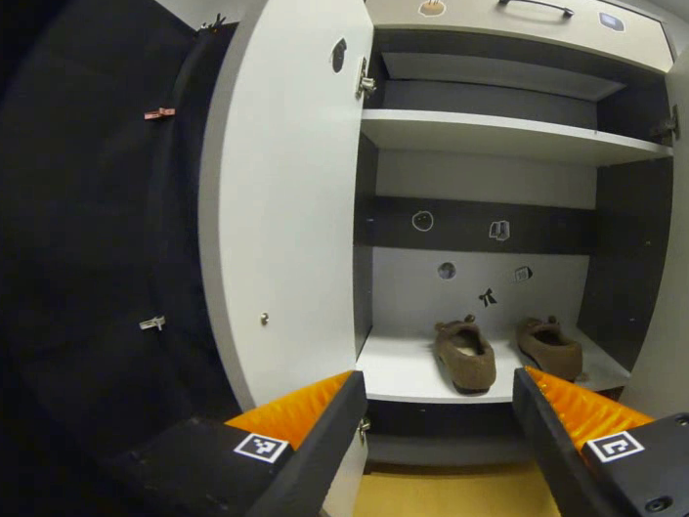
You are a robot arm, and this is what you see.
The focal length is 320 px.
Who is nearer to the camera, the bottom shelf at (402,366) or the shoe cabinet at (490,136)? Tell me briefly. The shoe cabinet is closer to the camera.
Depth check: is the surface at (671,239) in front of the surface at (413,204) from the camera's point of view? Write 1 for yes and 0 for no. 1
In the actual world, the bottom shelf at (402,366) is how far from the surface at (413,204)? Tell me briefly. About 37.0 centimetres apart.
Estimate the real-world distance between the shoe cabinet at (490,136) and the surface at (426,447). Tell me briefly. About 65.6 centimetres apart.
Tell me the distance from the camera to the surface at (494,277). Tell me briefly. It's 62.7 centimetres away.
